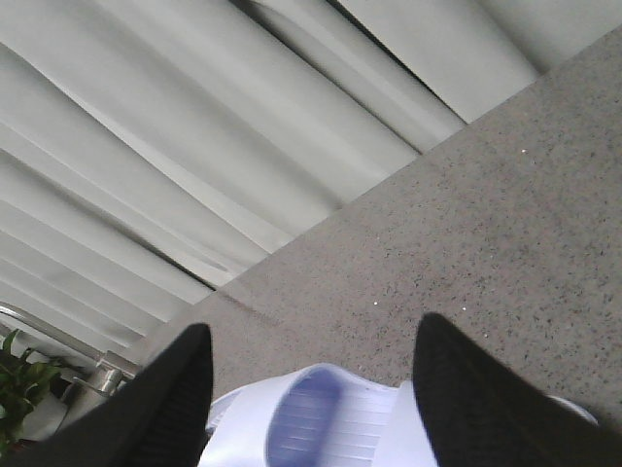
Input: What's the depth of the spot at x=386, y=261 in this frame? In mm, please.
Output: 545
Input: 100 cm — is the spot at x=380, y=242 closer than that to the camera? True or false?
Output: True.
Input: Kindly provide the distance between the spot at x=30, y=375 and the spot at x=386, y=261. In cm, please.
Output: 145.4
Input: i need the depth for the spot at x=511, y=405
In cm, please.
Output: 7.5
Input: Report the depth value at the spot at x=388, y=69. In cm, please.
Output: 56.2
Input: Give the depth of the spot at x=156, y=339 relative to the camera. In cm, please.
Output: 117.4
